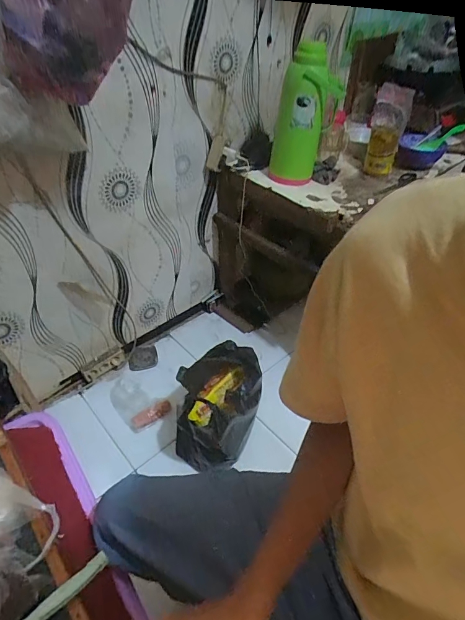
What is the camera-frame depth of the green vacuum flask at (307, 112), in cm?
110.8
